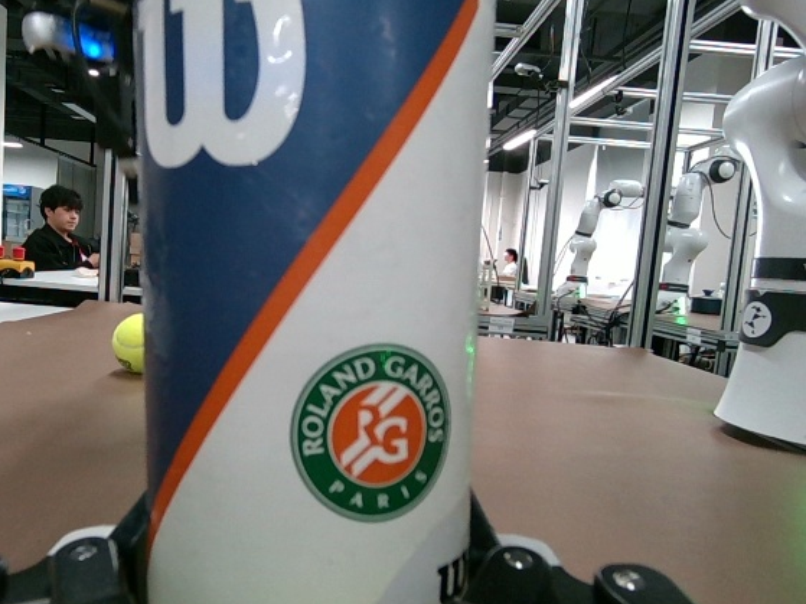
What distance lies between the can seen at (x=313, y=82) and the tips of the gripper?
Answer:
About 0.126 metres.
